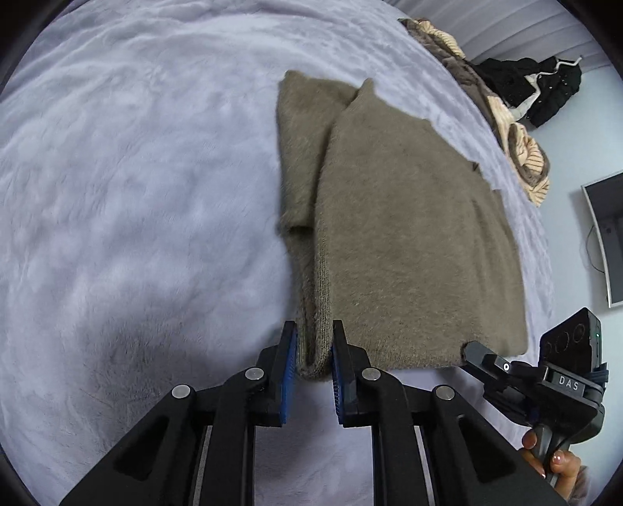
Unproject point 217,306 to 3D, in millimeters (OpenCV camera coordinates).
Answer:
(-47, 19, 111)

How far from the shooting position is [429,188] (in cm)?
19.7

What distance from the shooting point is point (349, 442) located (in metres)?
0.12

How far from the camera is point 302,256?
0.13 meters

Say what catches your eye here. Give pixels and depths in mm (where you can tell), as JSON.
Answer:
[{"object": "black garment", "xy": [537, 86]}, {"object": "olive-brown knitted sweater", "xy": [409, 234], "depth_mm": 164}, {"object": "lilac plush blanket", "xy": [136, 195], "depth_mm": 101}, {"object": "screen", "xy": [608, 241]}]

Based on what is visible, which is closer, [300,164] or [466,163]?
[300,164]

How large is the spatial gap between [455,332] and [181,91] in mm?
278

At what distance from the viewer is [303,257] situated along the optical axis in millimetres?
133

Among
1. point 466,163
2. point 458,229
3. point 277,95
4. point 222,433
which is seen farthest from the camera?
point 466,163

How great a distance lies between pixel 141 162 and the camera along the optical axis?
0.10 m

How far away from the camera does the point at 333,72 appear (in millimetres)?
192

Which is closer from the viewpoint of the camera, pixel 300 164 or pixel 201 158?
pixel 201 158

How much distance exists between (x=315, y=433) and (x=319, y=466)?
26 millimetres

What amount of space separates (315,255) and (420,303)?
3.26 inches

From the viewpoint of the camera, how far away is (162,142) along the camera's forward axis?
112 mm

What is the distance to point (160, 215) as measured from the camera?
106 millimetres

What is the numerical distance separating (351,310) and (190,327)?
0.09 m

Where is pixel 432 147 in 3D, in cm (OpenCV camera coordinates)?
(13.7, -13.7, 22.8)
